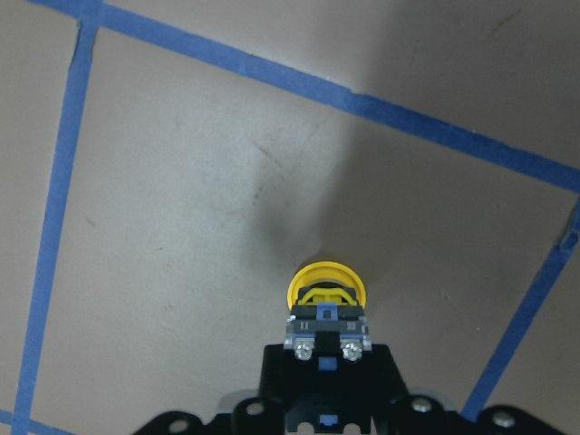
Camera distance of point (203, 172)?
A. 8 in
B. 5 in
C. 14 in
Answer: A.
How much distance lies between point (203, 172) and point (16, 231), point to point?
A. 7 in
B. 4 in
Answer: B.
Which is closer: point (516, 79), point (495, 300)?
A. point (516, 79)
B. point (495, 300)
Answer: A.
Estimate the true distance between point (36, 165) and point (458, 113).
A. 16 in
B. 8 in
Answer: B.
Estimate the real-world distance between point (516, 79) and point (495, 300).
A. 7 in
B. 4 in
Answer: B.
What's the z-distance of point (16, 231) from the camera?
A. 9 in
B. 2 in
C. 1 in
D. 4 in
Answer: A.
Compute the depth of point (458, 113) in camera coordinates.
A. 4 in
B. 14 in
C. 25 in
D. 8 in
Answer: D.
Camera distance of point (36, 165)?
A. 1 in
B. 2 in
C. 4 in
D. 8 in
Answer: D.
